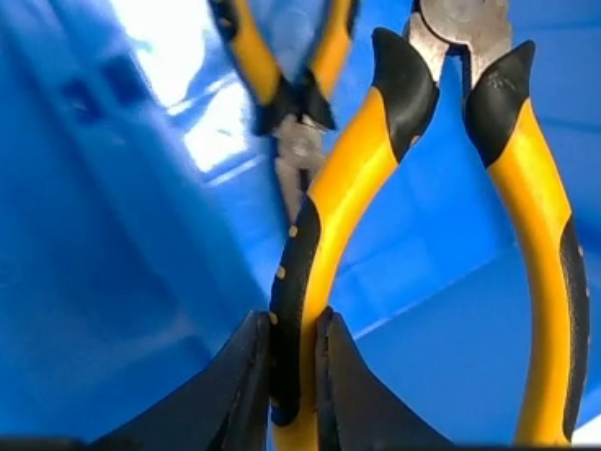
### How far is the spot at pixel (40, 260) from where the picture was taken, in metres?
Somewhere near 0.265m.

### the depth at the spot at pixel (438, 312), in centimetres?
It's about 30.3cm away.

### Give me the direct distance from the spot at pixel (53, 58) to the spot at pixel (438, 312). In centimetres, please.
It comes to 21.2cm.

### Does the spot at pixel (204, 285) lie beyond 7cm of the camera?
yes

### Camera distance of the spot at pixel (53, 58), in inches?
It's about 5.9in away.

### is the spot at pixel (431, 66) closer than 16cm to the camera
yes

